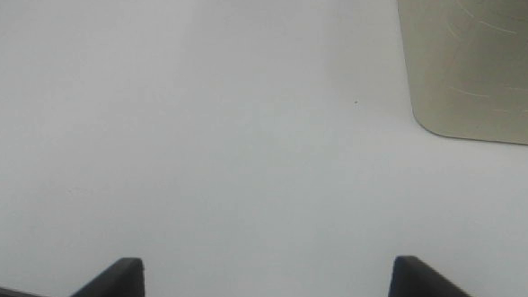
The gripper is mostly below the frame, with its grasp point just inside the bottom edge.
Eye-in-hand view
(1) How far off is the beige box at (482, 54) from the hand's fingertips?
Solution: 27.2 centimeters
